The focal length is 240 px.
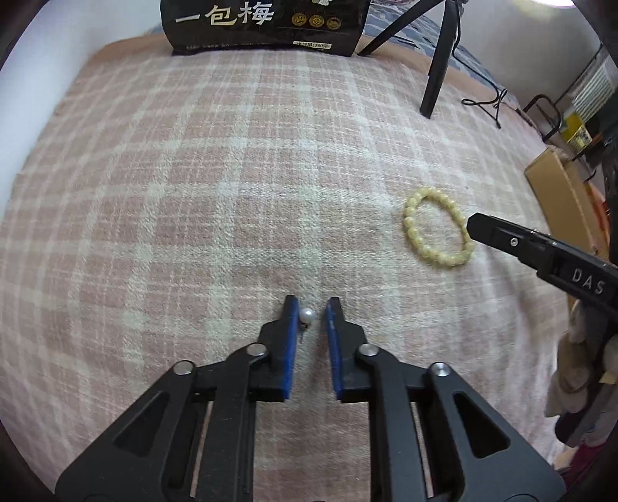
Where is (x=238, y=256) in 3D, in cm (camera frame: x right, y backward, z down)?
(-3.8, -12.3, 0.7)

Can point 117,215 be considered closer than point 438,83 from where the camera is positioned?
Yes

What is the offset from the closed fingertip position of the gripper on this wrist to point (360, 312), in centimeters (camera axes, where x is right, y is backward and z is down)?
(2.8, 0.7, 0.3)

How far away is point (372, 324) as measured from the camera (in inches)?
4.82

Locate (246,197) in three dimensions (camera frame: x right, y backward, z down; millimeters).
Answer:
(-37, -135, -27)

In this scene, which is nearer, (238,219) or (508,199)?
(238,219)

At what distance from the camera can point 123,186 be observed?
0.397ft

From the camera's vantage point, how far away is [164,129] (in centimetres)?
14.3

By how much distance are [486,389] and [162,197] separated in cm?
26.3

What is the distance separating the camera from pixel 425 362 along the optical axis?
0.12 m

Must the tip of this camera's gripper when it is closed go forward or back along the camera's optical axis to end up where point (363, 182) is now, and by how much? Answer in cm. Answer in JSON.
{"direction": "forward", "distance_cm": 2.3}

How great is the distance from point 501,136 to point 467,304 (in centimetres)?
29.1

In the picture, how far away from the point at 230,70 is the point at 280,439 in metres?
0.29

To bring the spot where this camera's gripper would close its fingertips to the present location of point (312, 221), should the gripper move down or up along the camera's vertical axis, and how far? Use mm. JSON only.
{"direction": "up", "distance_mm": 47}

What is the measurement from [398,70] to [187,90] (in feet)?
0.84

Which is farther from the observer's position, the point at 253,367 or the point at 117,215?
the point at 117,215

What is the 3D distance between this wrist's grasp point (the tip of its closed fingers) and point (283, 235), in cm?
4.2

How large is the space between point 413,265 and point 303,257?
0.07 m

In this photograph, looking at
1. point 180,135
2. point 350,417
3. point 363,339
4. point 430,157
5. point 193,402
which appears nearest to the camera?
point 193,402

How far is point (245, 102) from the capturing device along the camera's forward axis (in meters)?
0.17

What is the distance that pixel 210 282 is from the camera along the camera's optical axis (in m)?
0.12

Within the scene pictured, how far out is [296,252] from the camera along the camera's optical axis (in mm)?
129

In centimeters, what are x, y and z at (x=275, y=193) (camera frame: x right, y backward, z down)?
(-2.0, -13.9, -3.0)

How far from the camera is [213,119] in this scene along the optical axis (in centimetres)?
15.3

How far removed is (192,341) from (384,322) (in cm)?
10.3

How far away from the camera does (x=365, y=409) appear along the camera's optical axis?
10.5 centimetres

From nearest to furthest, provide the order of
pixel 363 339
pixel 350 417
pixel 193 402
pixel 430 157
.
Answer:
pixel 193 402, pixel 363 339, pixel 350 417, pixel 430 157
